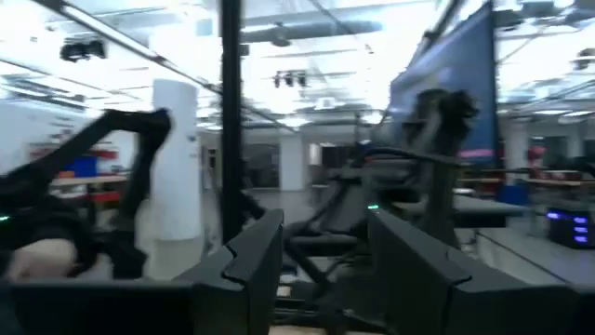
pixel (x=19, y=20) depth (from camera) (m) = 3.57
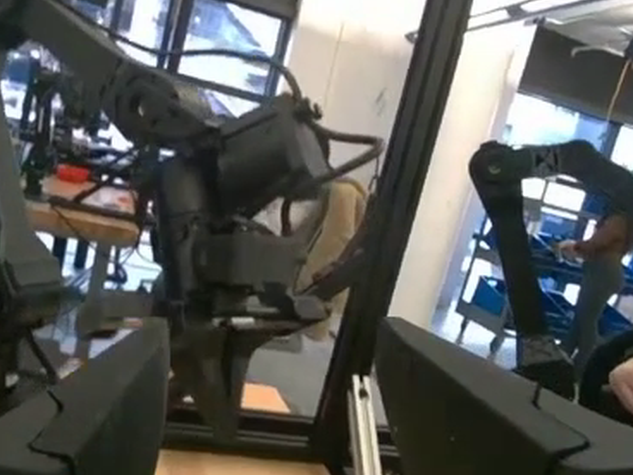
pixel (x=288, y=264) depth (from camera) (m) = 0.38
